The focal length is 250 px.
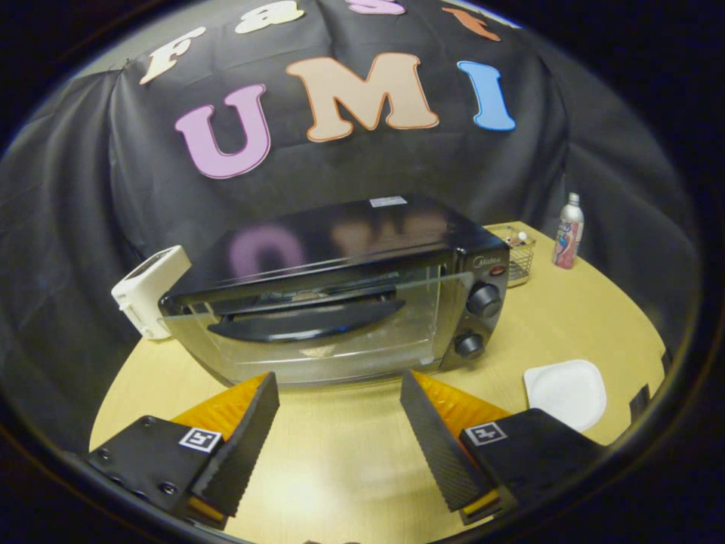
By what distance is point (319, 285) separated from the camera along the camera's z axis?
0.190 m

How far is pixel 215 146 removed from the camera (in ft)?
1.741

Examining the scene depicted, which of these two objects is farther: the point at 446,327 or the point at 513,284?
the point at 513,284

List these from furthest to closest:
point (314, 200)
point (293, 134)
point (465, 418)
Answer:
point (314, 200) → point (293, 134) → point (465, 418)

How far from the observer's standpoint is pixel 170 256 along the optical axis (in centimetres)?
47.0

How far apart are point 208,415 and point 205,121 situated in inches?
31.34

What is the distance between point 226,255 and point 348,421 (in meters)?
0.275

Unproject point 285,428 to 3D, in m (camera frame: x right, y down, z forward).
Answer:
(-0.095, 0.231, 0.245)

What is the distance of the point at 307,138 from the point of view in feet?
1.791

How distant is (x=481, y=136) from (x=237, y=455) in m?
0.827

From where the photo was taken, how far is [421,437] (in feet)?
0.300

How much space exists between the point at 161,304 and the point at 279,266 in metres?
0.136

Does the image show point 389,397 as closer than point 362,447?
No

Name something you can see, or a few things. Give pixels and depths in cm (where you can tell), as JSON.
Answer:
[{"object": "white appliance", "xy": [151, 291], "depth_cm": 38.6}, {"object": "black handle", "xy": [305, 321]}, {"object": "wire basket", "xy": [519, 257]}, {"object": "black toaster oven", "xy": [335, 242], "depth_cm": 23.1}, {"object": "white plate", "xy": [566, 393]}, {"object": "bottle", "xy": [569, 230]}]

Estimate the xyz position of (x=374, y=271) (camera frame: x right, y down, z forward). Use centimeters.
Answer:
(1.0, 0.0, 19.1)

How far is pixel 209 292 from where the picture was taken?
18.6 centimetres

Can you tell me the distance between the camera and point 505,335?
13.25 inches

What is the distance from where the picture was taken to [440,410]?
0.092m
